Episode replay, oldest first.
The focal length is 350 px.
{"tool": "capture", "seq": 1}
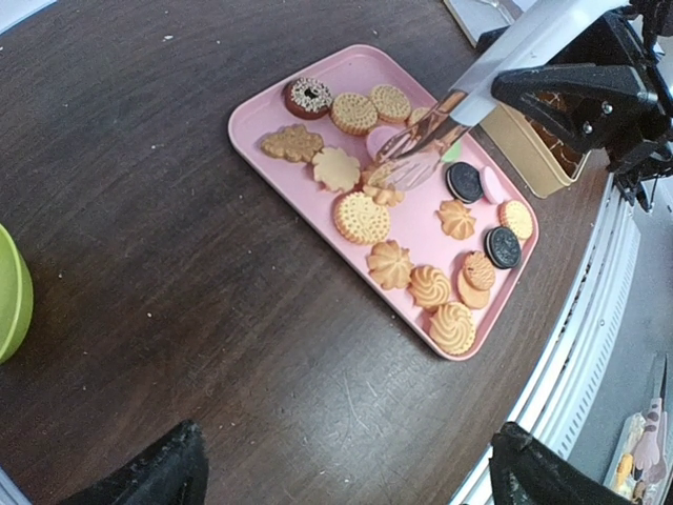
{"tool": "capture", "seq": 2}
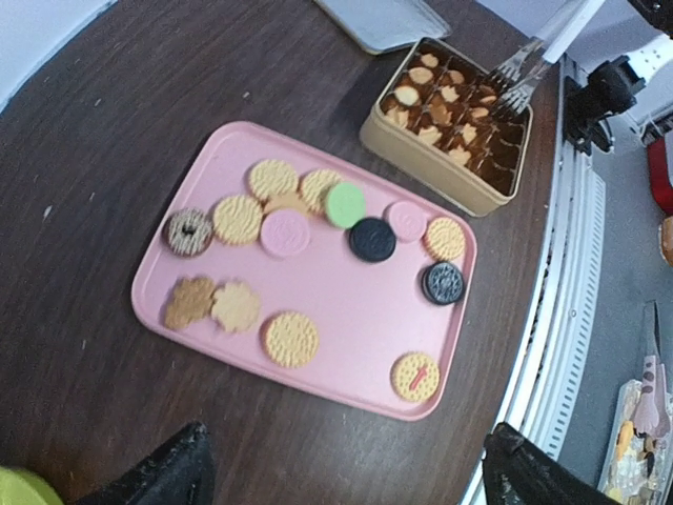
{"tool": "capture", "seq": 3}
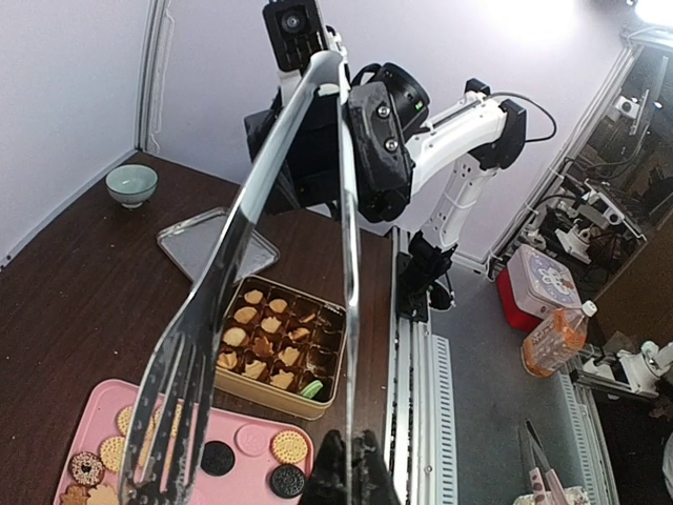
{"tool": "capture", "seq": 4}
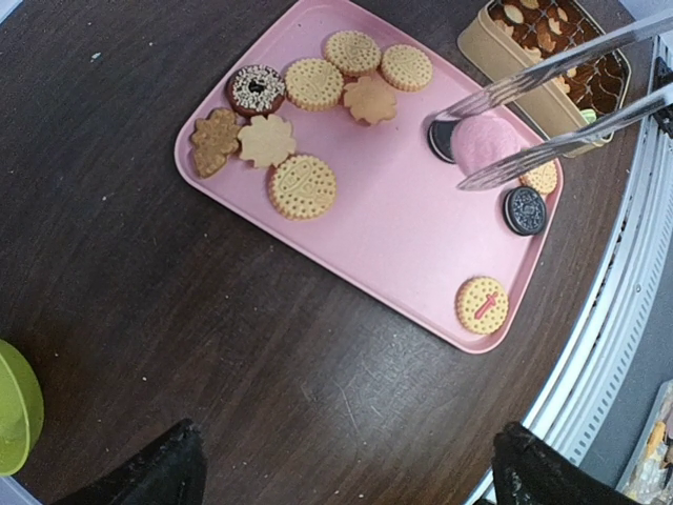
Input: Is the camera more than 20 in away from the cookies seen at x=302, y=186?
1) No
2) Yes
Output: 1
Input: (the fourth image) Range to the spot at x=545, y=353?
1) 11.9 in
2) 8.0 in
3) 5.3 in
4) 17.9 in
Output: 1
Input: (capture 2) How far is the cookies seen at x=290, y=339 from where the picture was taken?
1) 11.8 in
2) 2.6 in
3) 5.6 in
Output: 1
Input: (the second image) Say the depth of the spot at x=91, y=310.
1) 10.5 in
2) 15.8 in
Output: 1
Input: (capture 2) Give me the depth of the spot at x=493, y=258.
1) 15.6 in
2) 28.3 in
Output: 1
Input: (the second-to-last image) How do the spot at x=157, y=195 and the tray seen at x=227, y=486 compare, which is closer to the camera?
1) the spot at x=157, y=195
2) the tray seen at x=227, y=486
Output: 2
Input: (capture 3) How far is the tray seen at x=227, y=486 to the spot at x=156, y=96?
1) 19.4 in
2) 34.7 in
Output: 2
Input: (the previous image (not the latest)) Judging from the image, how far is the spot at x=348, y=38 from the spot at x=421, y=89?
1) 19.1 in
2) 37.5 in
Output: 1
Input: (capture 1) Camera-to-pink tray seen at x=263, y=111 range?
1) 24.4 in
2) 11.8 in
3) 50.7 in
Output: 2
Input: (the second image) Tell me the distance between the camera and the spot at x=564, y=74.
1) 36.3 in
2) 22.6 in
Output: 2
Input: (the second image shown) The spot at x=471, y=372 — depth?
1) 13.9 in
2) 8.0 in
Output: 1
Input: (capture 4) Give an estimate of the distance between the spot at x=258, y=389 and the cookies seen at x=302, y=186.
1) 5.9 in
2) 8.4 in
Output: 1
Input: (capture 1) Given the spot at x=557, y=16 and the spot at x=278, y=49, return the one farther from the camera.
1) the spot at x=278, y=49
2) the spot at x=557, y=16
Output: 1
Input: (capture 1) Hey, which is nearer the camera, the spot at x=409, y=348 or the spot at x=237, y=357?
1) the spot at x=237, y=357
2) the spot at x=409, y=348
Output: 1
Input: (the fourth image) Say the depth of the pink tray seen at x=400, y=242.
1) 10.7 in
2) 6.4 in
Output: 1
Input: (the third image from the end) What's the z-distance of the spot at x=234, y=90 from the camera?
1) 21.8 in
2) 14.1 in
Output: 2
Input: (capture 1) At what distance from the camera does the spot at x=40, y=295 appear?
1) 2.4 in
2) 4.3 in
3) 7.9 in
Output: 3
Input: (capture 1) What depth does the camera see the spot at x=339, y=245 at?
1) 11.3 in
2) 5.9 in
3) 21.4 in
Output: 1
